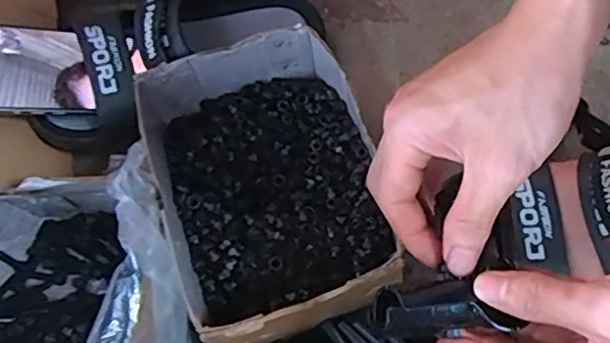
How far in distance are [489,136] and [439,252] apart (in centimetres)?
7.1

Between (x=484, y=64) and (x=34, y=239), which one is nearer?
(x=484, y=64)

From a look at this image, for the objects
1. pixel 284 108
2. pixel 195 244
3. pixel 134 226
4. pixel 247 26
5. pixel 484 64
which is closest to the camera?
pixel 484 64

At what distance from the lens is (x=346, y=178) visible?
1.479 feet

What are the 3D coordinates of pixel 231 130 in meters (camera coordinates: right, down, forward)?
(-0.058, -0.032, 0.486)

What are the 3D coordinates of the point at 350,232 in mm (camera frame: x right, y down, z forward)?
(33, 44, 433)

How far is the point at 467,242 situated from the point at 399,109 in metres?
0.07

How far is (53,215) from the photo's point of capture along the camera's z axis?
0.52m

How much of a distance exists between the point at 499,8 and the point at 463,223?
1.120 ft

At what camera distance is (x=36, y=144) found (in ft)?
1.62

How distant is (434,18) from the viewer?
1.845 ft

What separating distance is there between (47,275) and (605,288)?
422mm

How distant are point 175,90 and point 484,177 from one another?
283mm

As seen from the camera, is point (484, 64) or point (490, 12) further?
point (490, 12)

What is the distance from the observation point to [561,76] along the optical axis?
0.834ft

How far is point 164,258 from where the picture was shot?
38.6 centimetres

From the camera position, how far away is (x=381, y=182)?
0.30m

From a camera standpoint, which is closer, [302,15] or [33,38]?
[33,38]

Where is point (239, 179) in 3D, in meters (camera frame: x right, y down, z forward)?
(-0.050, 0.007, 0.470)

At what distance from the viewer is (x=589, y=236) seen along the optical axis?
1.329 ft

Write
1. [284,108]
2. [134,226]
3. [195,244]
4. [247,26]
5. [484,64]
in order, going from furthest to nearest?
[247,26]
[284,108]
[195,244]
[134,226]
[484,64]

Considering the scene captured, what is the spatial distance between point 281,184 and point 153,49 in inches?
5.52

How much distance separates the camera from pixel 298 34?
1.501 feet
